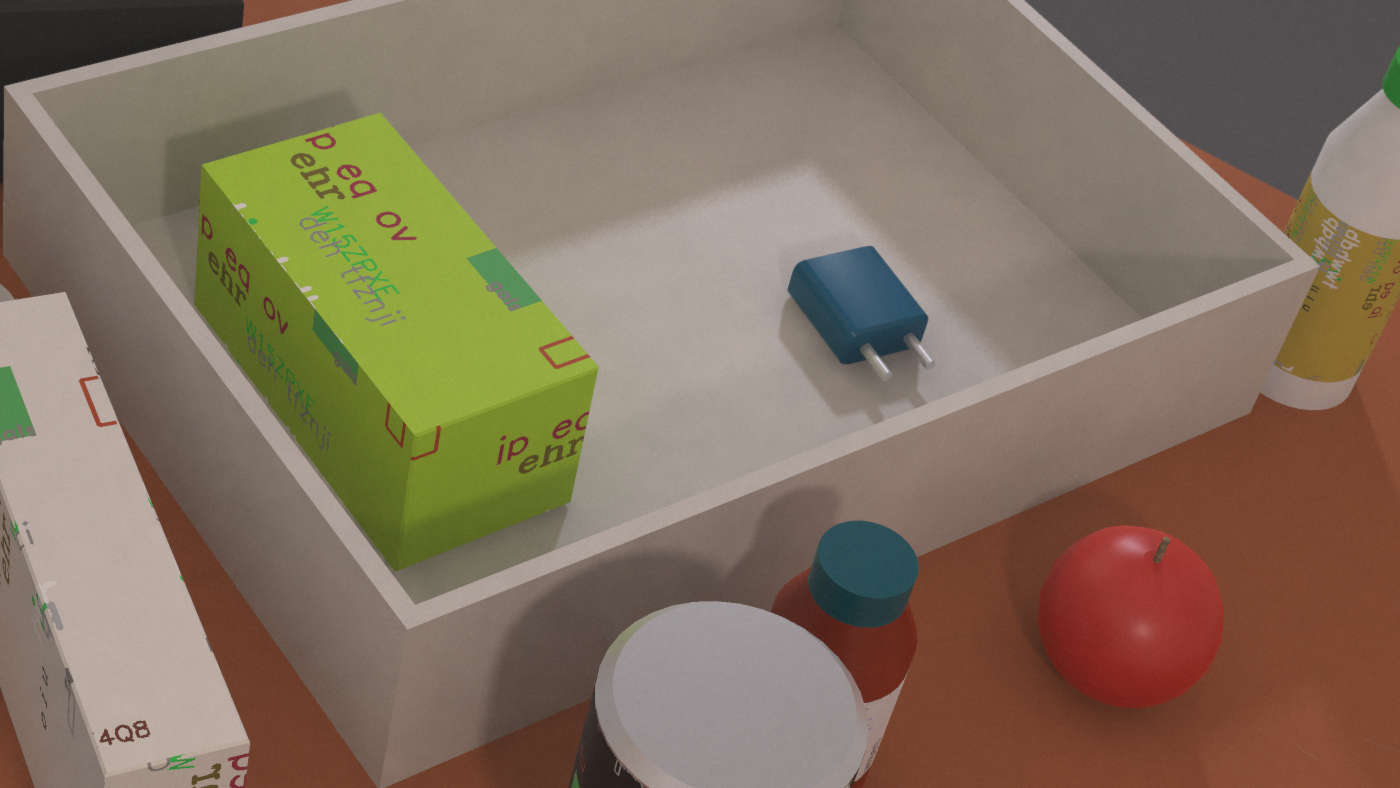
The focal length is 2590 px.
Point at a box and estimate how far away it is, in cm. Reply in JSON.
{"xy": [391, 338], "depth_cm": 82.0}
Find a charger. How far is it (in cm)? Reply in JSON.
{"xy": [860, 307], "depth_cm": 94.6}
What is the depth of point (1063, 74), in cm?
99.5
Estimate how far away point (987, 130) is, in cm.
104.1
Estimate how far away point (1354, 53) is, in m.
2.752
